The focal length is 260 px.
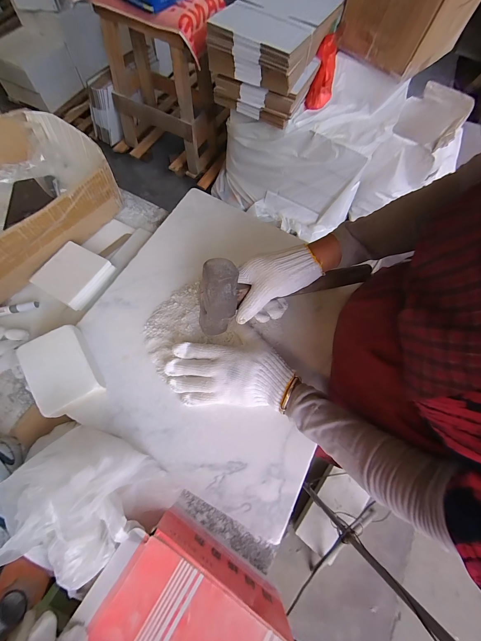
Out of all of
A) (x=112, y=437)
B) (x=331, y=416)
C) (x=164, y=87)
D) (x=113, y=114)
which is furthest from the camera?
(x=164, y=87)

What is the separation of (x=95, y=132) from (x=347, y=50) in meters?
1.330

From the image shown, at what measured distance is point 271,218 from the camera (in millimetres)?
1440

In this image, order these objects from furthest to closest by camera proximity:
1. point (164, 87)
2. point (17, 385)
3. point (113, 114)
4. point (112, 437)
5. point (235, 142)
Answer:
1. point (164, 87)
2. point (113, 114)
3. point (235, 142)
4. point (17, 385)
5. point (112, 437)

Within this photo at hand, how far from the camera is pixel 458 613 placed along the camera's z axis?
3.287 ft

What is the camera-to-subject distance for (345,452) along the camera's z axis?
29.6 cm

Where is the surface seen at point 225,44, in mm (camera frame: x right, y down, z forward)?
(-49, -917, 866)

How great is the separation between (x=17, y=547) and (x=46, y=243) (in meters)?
0.427

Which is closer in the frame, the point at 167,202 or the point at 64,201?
the point at 64,201

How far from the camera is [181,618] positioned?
0.867ft

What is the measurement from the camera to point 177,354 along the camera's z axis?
1.261 ft

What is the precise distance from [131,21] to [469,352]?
156.0 centimetres

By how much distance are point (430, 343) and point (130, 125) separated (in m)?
1.868

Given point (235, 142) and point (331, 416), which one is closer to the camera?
point (331, 416)

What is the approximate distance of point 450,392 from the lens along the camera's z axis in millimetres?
202

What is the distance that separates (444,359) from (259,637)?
0.328 meters

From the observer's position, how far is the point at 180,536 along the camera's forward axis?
0.304m

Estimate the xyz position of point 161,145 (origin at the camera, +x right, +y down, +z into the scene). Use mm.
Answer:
(-476, -1054, 1571)

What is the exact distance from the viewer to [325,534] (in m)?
0.941

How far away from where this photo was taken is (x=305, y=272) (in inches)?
12.59

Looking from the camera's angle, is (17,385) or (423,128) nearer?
(17,385)

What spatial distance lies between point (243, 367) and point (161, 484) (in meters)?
0.188

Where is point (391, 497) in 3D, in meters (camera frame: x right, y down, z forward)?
(0.150, 0.176, 0.259)
